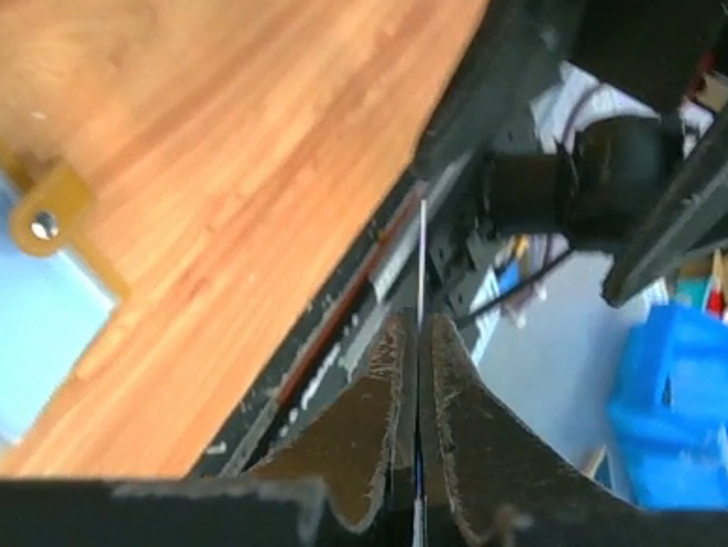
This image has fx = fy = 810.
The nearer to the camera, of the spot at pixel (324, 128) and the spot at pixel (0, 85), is the spot at pixel (0, 85).
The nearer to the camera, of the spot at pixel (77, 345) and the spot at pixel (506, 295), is the spot at pixel (77, 345).
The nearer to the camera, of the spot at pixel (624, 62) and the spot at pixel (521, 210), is the spot at pixel (624, 62).
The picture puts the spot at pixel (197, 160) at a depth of 36.8 centimetres.
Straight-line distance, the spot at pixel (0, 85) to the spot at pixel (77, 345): 9.7 centimetres.
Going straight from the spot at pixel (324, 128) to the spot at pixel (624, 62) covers 23.2 centimetres.
